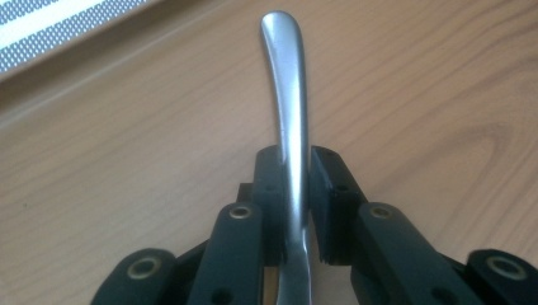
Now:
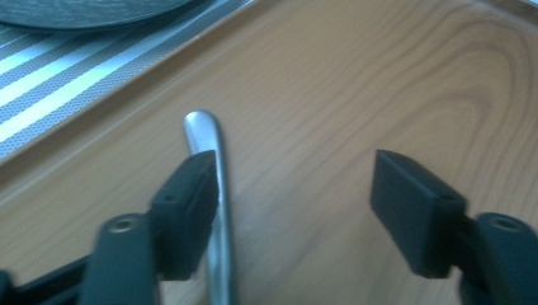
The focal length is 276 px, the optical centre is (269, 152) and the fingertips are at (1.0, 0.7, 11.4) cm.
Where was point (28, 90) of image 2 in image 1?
out of view
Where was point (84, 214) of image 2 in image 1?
[153, 116]
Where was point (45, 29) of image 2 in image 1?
out of view
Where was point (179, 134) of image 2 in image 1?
[255, 46]
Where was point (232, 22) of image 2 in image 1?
out of view
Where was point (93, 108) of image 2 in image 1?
[151, 7]
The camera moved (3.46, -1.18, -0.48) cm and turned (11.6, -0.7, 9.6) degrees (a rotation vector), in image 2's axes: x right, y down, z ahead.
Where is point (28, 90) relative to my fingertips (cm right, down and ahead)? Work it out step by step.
In image 1: out of view, so can't triangulate
Depth ≈ 15.7 cm
Right of the camera = (x - centre x) × depth / focal length = (28 - 269) × 15.7 / 276 = -13.7 cm
Down from the camera = (y - centre y) × depth / focal length = (90 - 152) × 15.7 / 276 = -3.5 cm
From the fingertips = (right, down, depth) - fingertips = (-13.7, -3.5, 15.7) - (1.0, 0.7, 11.4) = (-14.7, -4.2, 4.3) cm
Between the fingers? no
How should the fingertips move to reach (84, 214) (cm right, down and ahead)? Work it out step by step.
In image 1: (153, 116)
Lens distortion: small
Without the rotation = (153, 116) rotated by (-11.6, 0.7, -9.6) degrees = (157, 191)
Shift in x = 157 - 84 = 73 px
Pixels from centre = 157 - 269 = -112 px
Depth = (focal length × move right - pixels from centre × move ahead) / shift = (276 × 3.46 - (-112) × (-0.48)) / 73 = (954.96 - 53.76) / 73 = 901.2 / 73 = 12.3 cm
Right of the camera = (x - centre x) × depth / focal length = (84 - 269) × 12.3 / 276 = -8.2 cm
Down from the camera = (y - centre y) × depth / focal length = (214 - 152) × 12.3 / 276 = 2.8 cm
From the fingertips = (right, down, depth) - fingertips = (-8.2, 2.8, 12.3) - (1.0, 0.7, 11.4) = (-9.2, 2.1, 0.9) cm
Between the fingers? no
